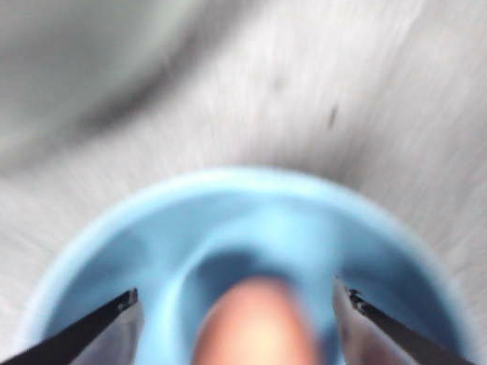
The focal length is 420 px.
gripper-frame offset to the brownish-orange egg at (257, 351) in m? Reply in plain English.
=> The fingertips will meet the brownish-orange egg at (257, 351) after a gripper-frame move of 0.005 metres to the right, 0.010 metres down and 0.013 metres back.
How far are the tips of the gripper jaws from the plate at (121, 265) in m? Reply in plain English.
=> The distance separating the plate at (121, 265) from the fingertips is 0.038 metres.
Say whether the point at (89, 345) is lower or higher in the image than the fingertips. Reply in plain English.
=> In the image, the point at (89, 345) appears lower than the fingertips.
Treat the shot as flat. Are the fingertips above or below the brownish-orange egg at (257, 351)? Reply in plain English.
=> In the shot, the fingertips are above the brownish-orange egg at (257, 351).
